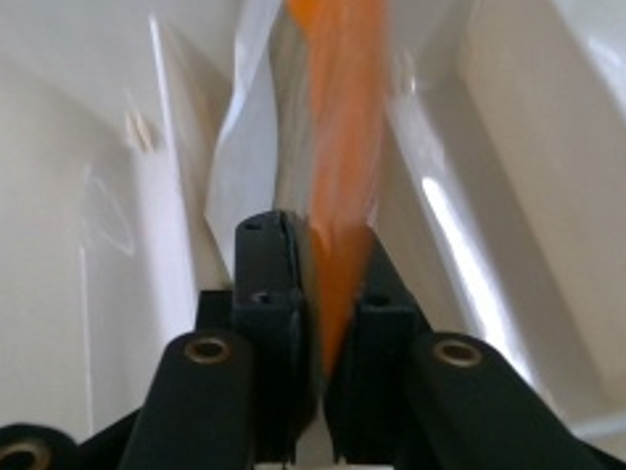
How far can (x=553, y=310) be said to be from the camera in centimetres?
18.7

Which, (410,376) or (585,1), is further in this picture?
(585,1)

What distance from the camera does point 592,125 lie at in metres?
0.155

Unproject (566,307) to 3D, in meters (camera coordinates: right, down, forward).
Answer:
(0.077, 0.022, 0.187)

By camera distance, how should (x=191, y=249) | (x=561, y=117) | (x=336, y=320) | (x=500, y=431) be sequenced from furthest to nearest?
1. (x=191, y=249)
2. (x=561, y=117)
3. (x=336, y=320)
4. (x=500, y=431)

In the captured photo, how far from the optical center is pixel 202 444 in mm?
56

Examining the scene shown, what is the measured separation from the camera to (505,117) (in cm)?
19.8

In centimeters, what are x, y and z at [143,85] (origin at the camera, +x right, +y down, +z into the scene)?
(-6.1, -5.4, 19.8)

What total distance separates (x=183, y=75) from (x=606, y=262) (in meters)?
0.135

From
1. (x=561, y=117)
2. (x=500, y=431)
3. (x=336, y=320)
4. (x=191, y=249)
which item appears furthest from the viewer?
(x=191, y=249)

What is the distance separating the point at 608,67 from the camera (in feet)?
0.721

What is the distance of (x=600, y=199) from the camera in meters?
0.159

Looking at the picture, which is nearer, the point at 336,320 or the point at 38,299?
the point at 336,320

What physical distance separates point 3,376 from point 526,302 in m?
0.154

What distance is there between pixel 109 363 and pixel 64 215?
55mm

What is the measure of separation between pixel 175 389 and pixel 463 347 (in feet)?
0.116

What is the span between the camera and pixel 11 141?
171mm

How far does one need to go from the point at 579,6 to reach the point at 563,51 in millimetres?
69

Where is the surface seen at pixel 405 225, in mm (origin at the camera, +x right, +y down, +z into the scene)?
(31, -3, 201)

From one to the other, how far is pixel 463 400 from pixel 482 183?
15.2 cm

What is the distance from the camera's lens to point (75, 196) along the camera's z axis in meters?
0.203

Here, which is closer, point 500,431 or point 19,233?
point 500,431

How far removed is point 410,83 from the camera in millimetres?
222
